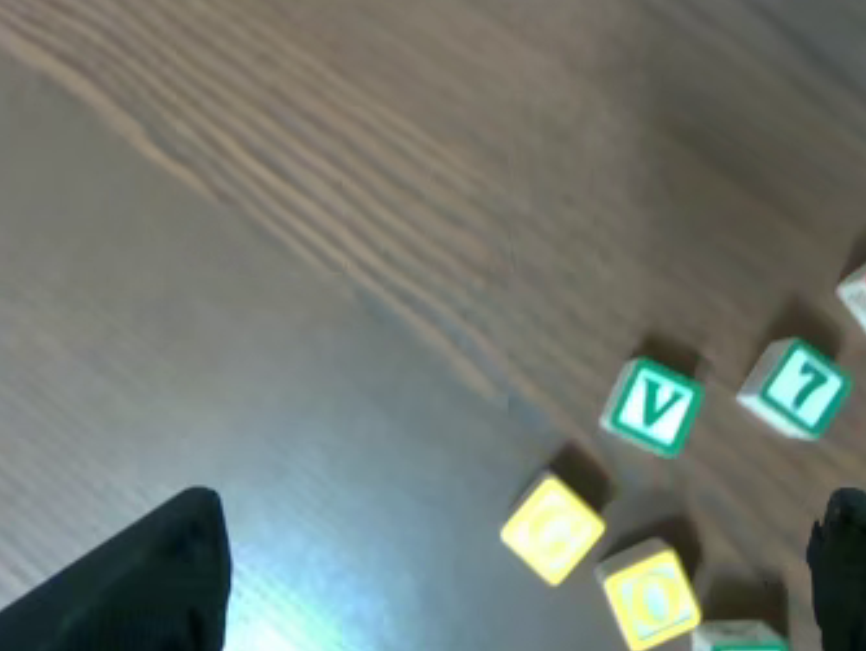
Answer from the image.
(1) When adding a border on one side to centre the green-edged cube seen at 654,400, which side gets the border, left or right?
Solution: Right.
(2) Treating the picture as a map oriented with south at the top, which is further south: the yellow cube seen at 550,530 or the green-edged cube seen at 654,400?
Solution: The green-edged cube.
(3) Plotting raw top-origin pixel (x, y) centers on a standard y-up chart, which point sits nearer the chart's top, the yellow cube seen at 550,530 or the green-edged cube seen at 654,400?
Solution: The yellow cube.
